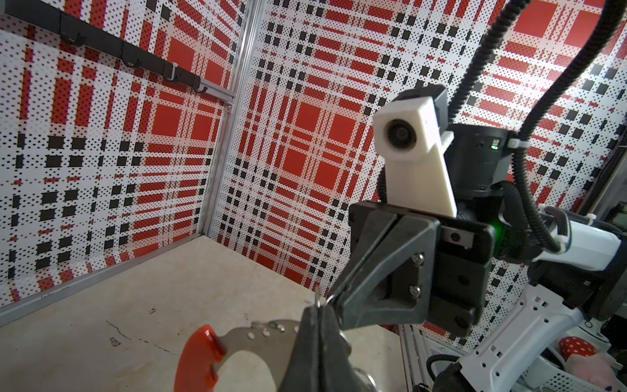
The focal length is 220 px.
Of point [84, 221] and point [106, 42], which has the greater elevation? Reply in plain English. It's point [106, 42].
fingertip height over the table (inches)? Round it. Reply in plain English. The tips are 14 in up.
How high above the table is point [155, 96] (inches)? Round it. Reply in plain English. It's 15 in up.
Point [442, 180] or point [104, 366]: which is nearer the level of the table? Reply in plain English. It's point [104, 366].
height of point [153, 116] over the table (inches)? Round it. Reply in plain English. It's 13 in up.
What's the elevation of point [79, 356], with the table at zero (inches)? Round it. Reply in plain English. It's 0 in up.
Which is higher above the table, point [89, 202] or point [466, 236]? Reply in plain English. Point [466, 236] is higher.
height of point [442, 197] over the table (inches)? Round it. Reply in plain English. It's 16 in up.
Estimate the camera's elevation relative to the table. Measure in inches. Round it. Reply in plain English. It's 17 in up.
